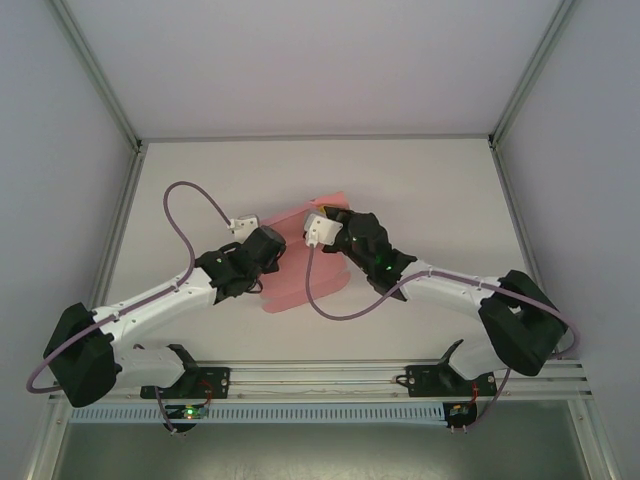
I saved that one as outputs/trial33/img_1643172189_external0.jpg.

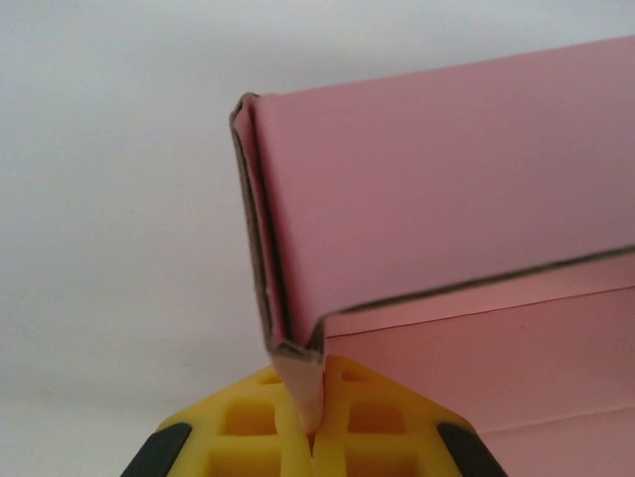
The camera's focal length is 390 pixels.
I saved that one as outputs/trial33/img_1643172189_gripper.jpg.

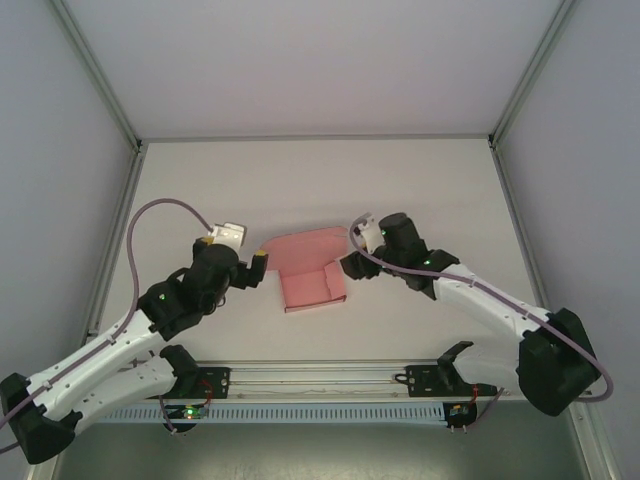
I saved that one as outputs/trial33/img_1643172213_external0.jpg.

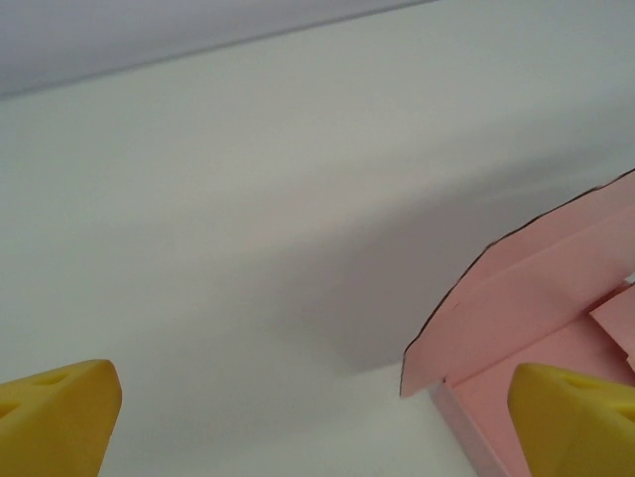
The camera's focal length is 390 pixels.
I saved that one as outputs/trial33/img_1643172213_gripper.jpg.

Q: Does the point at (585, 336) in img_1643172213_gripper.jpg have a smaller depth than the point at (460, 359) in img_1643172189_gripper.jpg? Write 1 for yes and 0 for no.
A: 0
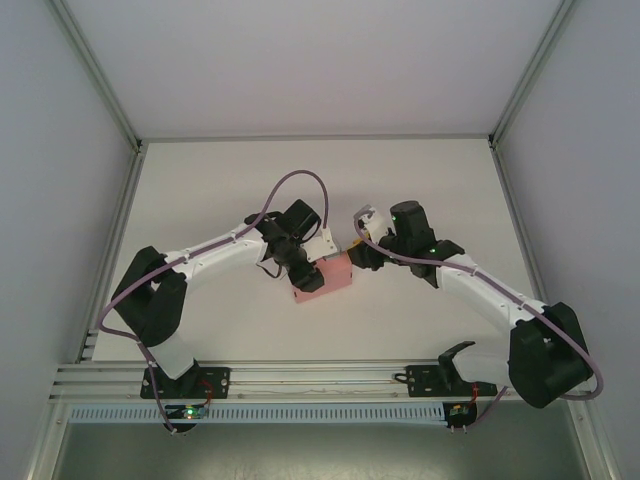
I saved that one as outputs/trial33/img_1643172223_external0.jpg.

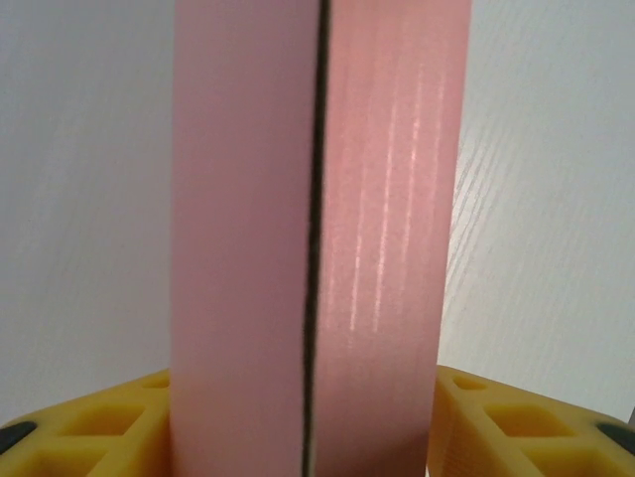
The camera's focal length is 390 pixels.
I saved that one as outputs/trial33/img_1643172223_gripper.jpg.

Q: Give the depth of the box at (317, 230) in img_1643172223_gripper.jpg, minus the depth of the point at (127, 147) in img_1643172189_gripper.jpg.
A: -17.4 cm
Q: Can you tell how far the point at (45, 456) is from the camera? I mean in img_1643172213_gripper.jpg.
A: 7.0 cm
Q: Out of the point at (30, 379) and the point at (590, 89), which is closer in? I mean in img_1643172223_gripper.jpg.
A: the point at (30, 379)
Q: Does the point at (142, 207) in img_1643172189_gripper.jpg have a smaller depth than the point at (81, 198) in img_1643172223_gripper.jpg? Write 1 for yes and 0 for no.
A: 0
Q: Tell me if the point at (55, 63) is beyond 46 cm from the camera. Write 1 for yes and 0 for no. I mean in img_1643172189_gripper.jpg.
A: 0
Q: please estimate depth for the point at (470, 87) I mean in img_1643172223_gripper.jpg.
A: 17.9 cm
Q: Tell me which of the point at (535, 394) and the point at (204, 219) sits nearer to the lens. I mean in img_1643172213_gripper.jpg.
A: the point at (535, 394)
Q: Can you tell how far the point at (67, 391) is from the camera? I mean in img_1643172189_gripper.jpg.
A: 18.9 cm
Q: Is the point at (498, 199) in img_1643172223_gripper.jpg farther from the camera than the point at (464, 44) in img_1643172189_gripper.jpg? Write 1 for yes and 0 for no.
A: 0
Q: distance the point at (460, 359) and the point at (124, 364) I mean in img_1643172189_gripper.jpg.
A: 16.8 cm
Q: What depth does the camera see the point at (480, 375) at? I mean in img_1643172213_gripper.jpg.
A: 27.4 cm
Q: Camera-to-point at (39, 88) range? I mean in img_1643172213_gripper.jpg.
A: 50.6 cm
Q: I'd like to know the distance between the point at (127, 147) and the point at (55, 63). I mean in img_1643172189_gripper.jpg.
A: 7.0 cm
